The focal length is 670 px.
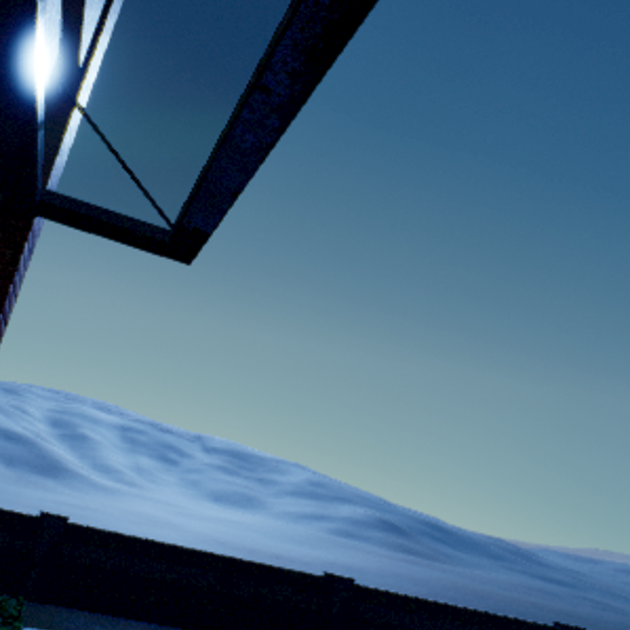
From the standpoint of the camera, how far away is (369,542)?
48.2 metres

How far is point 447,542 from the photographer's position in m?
58.9

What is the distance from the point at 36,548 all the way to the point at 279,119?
11.4 meters

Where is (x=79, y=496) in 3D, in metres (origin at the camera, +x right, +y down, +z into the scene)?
(-14.18, 10.81, 39.51)

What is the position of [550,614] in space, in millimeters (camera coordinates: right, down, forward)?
(10622, 13616, 31519)

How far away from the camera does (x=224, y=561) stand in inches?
529

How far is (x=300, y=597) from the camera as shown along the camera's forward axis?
13.9 metres

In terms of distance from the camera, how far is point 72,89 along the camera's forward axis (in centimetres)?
542

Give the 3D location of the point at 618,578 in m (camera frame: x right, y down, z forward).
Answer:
(34.58, 30.28, 80.06)

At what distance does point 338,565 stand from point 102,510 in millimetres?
11717

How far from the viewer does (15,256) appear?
195 inches

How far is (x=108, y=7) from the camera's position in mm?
5712

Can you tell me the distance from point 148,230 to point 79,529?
9.34 m

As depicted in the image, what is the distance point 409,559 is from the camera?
1670 inches

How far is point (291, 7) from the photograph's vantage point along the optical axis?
2655 millimetres
